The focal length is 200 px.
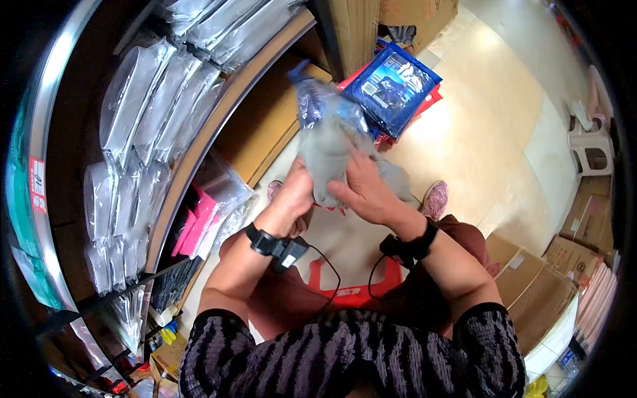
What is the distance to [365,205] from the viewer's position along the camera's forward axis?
11.18 inches

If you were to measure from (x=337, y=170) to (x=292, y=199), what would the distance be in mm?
83

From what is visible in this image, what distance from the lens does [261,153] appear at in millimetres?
788

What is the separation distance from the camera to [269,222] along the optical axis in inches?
12.21

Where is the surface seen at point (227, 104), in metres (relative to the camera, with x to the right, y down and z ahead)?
(-0.178, -0.200, 0.347)

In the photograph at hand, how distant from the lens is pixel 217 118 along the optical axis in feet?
1.156

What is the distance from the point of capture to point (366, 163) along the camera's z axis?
322mm

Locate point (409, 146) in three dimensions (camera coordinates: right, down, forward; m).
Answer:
(0.379, -0.234, 0.744)

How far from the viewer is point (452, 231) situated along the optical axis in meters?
0.388

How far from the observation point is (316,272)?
785mm

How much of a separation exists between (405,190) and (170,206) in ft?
1.838

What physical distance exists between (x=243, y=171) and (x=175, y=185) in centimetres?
40.5

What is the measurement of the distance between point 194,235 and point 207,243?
0.328 feet

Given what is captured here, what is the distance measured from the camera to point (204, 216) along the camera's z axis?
0.601 meters

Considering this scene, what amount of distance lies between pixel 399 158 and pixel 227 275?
2.388 ft

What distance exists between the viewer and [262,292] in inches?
17.87

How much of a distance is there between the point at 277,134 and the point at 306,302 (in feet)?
2.036

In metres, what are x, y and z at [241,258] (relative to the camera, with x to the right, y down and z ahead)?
(-0.121, 0.087, 0.307)
